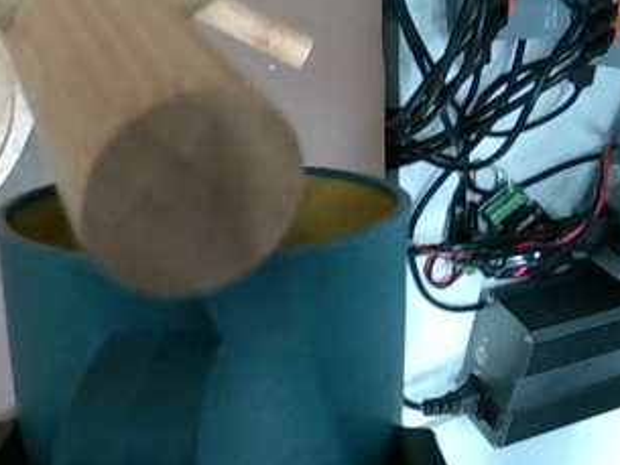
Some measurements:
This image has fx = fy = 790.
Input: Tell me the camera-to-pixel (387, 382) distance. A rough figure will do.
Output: about 5 inches
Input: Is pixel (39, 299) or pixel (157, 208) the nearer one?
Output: pixel (157, 208)
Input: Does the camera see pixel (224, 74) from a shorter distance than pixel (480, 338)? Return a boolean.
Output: true
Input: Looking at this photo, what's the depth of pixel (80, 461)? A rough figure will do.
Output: about 5 inches
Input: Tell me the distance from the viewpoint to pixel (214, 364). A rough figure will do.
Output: about 5 inches
